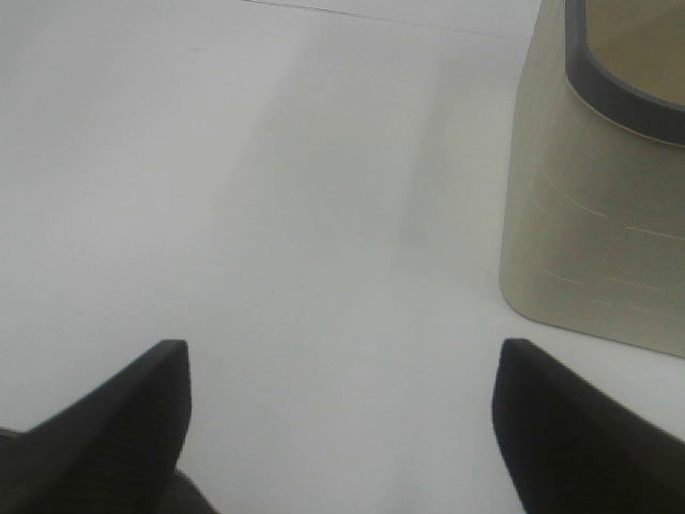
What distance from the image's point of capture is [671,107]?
0.819 ft

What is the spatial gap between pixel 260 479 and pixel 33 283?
23.0 centimetres

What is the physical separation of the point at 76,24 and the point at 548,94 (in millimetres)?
546

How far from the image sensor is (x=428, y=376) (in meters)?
0.38

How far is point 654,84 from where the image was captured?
0.54 meters

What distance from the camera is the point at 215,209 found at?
18.42 inches

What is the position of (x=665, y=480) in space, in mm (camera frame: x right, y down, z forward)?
(40, 30, 67)

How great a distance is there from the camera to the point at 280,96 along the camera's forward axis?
57.1cm

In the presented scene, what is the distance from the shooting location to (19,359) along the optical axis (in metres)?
0.37

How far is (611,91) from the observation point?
0.26 m

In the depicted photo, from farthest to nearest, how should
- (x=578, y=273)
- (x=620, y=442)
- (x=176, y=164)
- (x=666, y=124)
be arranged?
(x=176, y=164)
(x=578, y=273)
(x=666, y=124)
(x=620, y=442)

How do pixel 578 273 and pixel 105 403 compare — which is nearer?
pixel 105 403

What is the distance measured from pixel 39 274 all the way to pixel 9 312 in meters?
0.04

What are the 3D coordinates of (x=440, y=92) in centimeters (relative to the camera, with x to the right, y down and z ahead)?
(10.8, -16.1, 59.4)

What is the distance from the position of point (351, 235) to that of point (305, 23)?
338 mm

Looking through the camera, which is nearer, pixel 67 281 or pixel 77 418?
pixel 77 418

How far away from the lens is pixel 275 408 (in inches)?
14.26

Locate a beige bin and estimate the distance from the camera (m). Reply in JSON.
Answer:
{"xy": [599, 213], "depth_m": 0.314}
